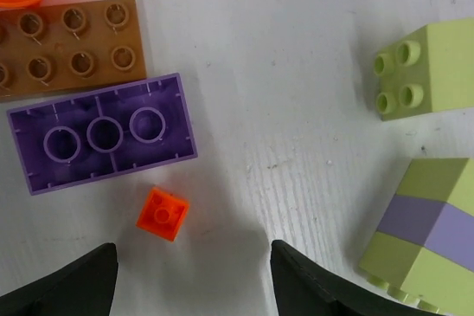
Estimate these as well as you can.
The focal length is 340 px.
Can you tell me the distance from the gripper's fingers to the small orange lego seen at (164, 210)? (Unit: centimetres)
Right now, the small orange lego seen at (164, 210) is 2.6 centimetres from the gripper tips.
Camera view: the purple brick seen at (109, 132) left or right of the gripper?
In this image, the purple brick seen at (109, 132) sits on the gripper's left.
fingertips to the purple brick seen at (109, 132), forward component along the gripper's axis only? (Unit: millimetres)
Depth-wise, along the approach, the purple brick seen at (109, 132) lies in front of the fingers by 23 millimetres.
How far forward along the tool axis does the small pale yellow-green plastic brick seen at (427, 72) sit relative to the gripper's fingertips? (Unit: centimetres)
The forward offset of the small pale yellow-green plastic brick seen at (427, 72) from the gripper's fingertips along the gripper's axis is 3.5 centimetres.
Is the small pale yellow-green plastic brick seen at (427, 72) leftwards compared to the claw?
no
